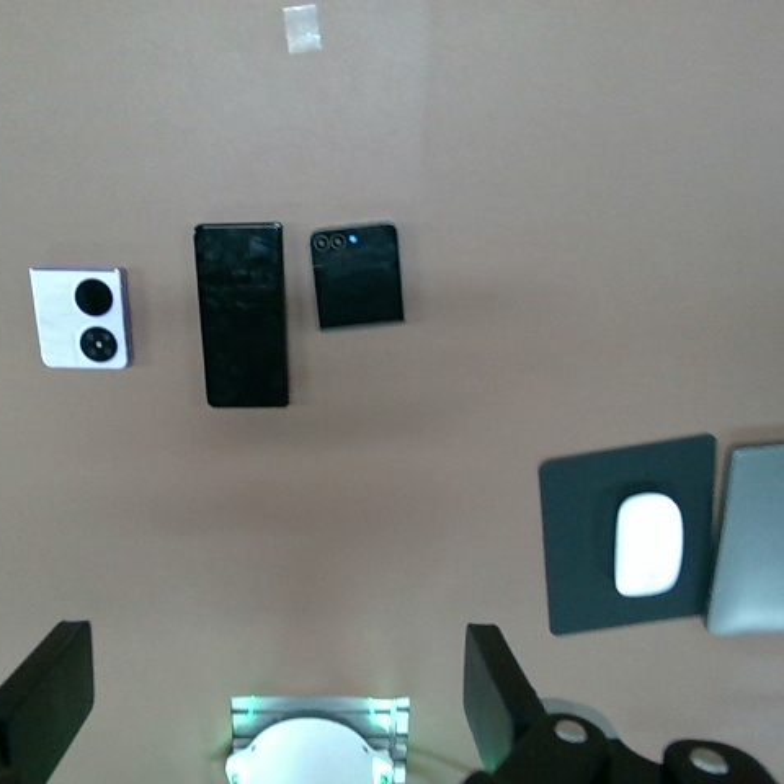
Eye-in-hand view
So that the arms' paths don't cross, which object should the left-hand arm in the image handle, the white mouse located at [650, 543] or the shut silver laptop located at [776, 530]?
The white mouse.

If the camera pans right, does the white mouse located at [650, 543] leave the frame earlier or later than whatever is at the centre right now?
Later.

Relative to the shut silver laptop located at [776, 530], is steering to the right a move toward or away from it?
Toward.

